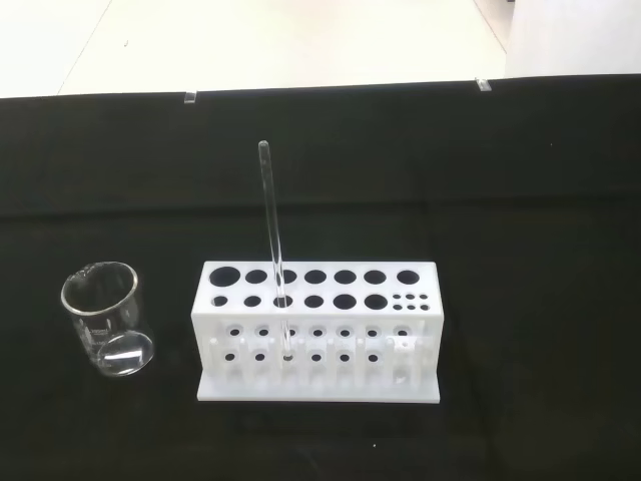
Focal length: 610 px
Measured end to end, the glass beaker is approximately 11.4 cm.
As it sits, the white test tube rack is 8.9 cm tall.
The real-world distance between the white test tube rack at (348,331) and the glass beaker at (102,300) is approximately 24.3 cm.
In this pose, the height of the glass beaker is 9.7 cm.
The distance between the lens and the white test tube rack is 58.6 cm.
